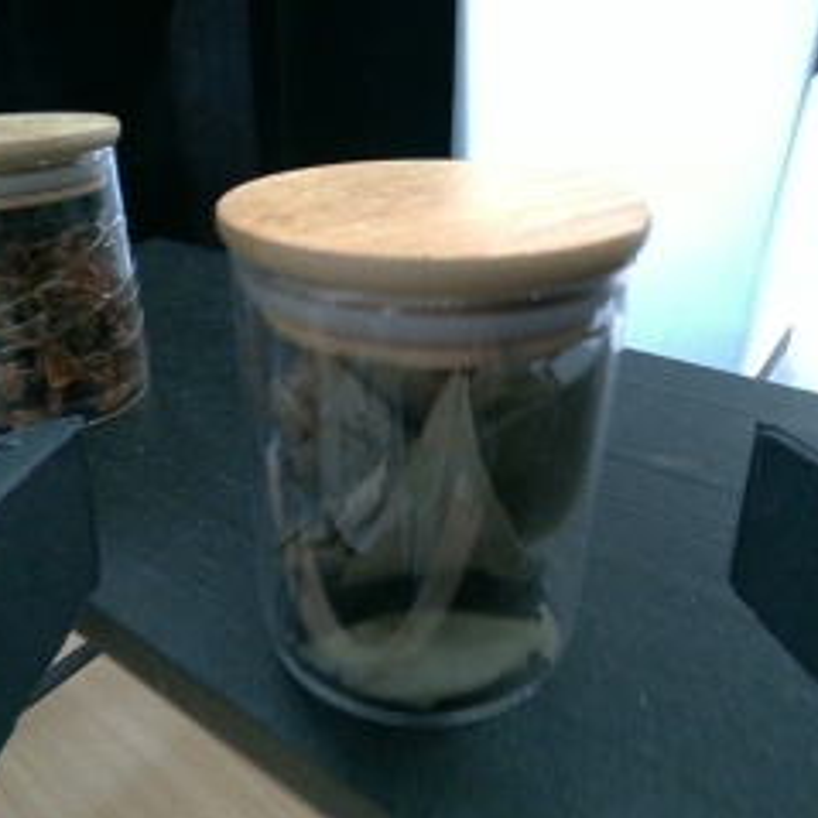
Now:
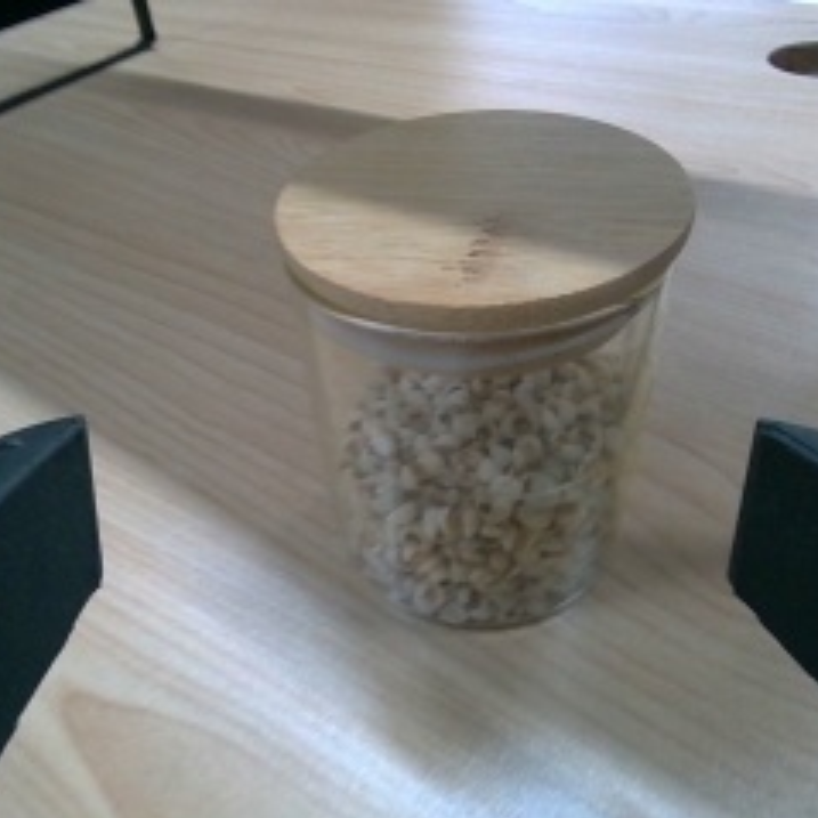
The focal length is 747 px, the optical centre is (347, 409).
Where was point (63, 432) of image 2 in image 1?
on the gripper
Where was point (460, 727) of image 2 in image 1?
out of view
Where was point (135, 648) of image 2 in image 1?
out of view
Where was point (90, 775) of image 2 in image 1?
out of view
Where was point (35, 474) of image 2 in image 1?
on the gripper
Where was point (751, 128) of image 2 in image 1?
out of view
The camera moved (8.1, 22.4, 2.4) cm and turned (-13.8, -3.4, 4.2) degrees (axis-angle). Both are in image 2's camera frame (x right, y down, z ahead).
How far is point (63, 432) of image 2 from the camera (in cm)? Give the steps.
In image 1: it moves with the camera, so can't triangulate
Depth by eye ≈ 8.9 cm
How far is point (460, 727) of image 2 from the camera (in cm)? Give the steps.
In image 1: out of view, so can't triangulate
Depth by eye ≈ 14.1 cm
